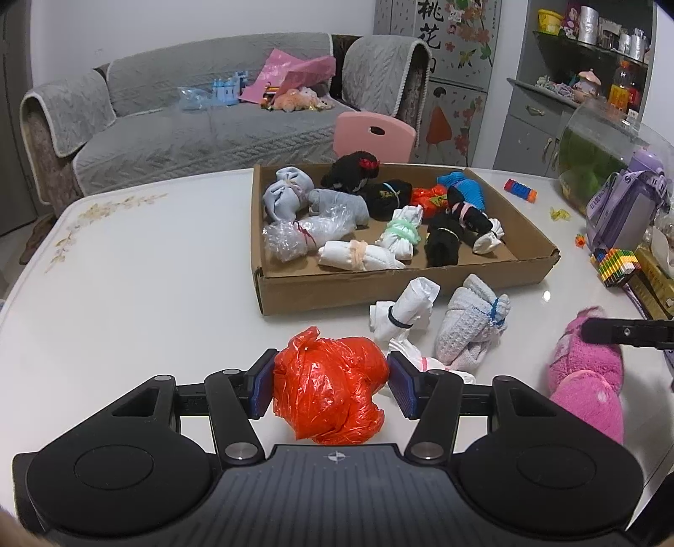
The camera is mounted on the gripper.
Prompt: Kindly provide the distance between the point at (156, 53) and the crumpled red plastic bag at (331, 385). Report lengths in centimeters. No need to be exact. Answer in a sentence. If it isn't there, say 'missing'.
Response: The distance is about 171 centimetres.

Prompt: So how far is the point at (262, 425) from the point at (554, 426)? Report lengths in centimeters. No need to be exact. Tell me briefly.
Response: Somewhere around 18 centimetres.

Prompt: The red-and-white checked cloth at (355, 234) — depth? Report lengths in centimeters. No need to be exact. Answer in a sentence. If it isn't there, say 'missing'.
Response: missing

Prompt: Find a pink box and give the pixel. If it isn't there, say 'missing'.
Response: missing

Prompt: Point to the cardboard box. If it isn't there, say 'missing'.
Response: (379, 282)

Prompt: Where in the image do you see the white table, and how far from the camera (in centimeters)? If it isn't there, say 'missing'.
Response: (127, 295), 27 centimetres

